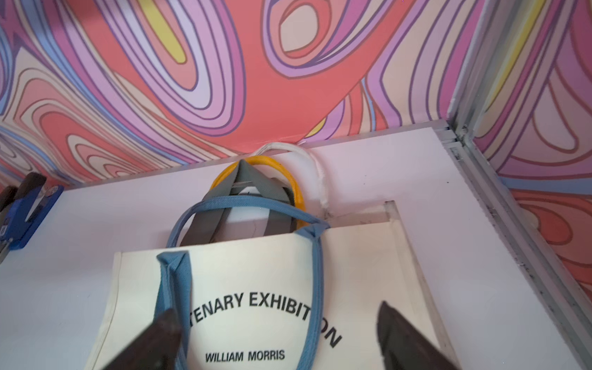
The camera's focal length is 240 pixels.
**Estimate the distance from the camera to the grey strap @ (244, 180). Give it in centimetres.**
38.3

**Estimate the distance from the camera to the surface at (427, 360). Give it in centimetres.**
6.9

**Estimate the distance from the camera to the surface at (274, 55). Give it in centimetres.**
38.1

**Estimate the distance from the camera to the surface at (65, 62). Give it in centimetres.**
37.6

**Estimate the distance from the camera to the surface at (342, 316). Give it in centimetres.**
23.0

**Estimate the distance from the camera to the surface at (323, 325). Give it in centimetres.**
22.8

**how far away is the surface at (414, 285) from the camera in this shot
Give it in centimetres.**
23.3

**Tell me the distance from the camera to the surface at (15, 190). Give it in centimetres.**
46.9

